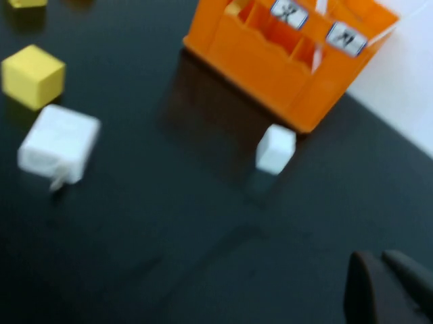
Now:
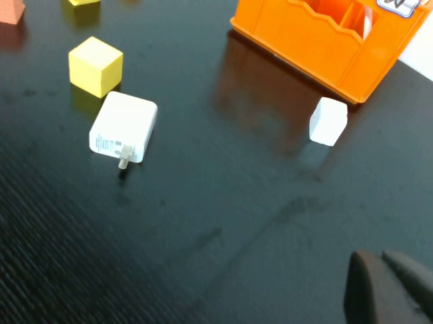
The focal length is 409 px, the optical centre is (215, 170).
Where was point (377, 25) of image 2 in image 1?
[326, 60]
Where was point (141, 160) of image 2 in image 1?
[77, 181]
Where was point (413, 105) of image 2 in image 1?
[356, 137]
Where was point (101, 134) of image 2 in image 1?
[32, 152]
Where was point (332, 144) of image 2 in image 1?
[277, 173]
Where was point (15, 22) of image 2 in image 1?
out of view
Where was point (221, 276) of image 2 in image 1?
[157, 310]
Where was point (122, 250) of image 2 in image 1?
[49, 281]
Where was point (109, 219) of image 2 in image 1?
[36, 245]
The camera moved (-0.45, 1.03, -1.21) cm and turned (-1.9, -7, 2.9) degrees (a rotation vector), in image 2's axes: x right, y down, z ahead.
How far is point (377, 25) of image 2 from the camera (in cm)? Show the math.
In image 1: (326, 60)
Lens distortion: small
Corrected for the turn = (326, 60) rotated by (1.9, 7, -2.9) degrees = (377, 33)
Parallax in y = 33 − 25 = 8 px, too small to triangulate
Depth by eye ≈ 41.4 cm
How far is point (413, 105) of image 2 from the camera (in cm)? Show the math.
In image 1: (356, 137)
Lens distortion: small
Corrected for the turn = (356, 137) rotated by (1.9, 7, -2.9) degrees = (413, 112)
Parallax in y = 112 − 105 = 7 px, too small to triangulate
Depth by eye ≈ 50.8 cm
